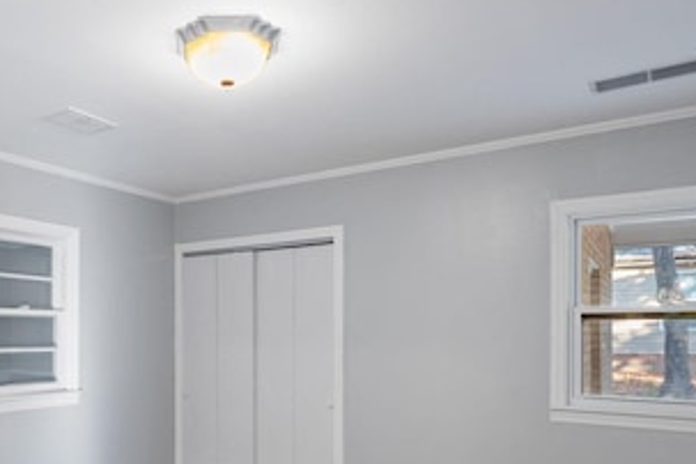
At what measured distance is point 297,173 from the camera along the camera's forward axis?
14.0ft

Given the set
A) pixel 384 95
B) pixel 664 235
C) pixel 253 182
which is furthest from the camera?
pixel 253 182

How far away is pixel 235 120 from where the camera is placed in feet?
10.3

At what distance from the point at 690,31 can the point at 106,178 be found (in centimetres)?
315

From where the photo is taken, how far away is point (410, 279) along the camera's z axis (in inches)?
155

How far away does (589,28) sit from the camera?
2.52 m

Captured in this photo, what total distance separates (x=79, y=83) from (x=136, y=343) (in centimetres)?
228

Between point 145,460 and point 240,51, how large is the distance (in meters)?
3.25

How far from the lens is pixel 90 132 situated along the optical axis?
311 centimetres

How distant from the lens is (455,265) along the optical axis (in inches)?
152

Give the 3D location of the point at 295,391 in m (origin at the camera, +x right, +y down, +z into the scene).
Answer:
(-0.39, 1.13, 4.24)

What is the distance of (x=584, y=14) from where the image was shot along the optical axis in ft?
7.92

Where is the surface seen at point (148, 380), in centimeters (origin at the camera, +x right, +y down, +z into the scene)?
(-150, 111, 430)

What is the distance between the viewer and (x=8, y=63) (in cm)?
227

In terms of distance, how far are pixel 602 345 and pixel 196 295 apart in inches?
106

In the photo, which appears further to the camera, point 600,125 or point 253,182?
point 253,182

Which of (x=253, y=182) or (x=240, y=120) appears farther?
(x=253, y=182)

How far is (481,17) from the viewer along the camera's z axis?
2.33 m

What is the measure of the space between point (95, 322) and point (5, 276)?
0.74 metres

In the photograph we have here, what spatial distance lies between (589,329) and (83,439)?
10.1 feet

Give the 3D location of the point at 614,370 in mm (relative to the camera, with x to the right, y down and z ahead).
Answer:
(1323, 755, 3561)

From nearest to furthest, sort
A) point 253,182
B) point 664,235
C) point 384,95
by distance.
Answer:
point 384,95, point 664,235, point 253,182

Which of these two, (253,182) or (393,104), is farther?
(253,182)
